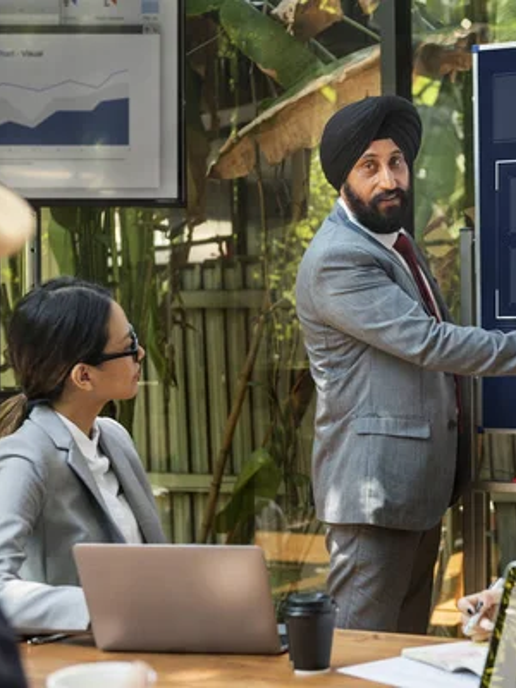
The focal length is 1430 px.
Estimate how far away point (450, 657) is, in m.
2.18
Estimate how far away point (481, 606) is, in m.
2.19
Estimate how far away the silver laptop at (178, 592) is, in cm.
217.8
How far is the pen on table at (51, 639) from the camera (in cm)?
235.5
